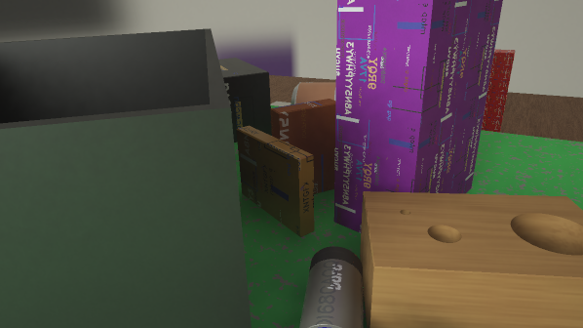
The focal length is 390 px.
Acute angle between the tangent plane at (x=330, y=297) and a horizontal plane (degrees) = 2
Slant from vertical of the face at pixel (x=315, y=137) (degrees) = 0
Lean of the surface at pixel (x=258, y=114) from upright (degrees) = 0
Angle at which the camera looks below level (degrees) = 24
